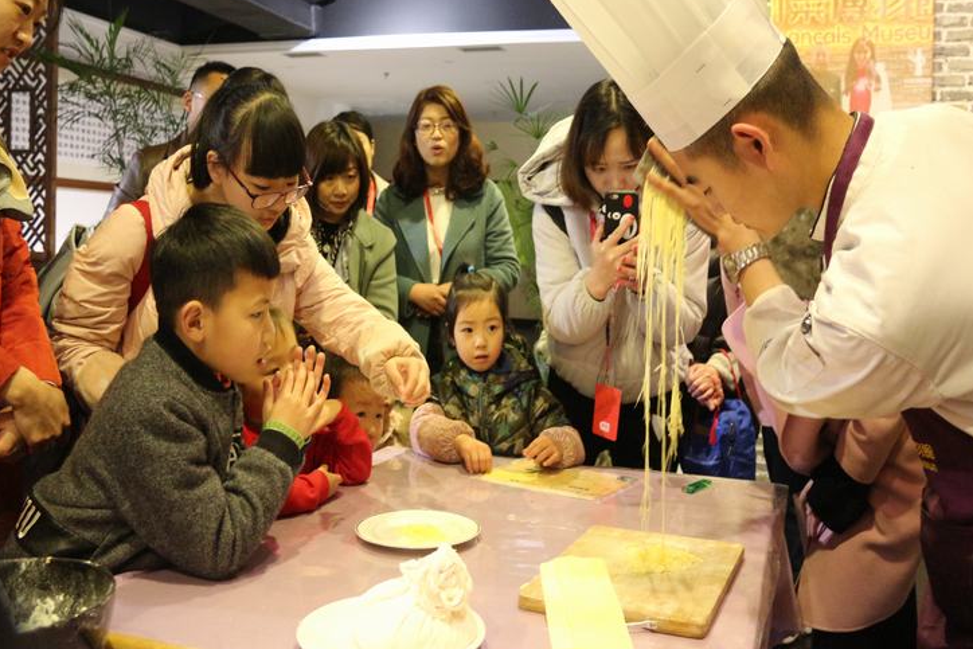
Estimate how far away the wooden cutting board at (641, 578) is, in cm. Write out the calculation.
Edge pixels: (522, 585), (716, 617)
True size ≈ 31.7 cm
Apparent size = sqrt((716 - 522)^2 + (617 - 585)^2) = 197 px
Focal length ≈ 900 px
Depth = focal length * true size / apparent size = 900 * 31.7 / 197 = 144.8 cm
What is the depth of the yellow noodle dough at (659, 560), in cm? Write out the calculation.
Edge pixels: (620, 560), (698, 556)
True size ≈ 13.3 cm
Apparent size = sqrt((698 - 620)^2 + (560 - 556)^2) = 78 px
Depth = focal length * true size / apparent size = 900 * 13.3 / 78 = 153.5 cm
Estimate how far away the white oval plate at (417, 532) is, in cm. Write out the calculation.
Edge pixels: (356, 530), (479, 530)
True size ≈ 23.0 cm
Apparent size = 479 - 356 = 123 px
Depth = focal length * true size / apparent size = 900 * 23.0 / 123 = 168.3 cm
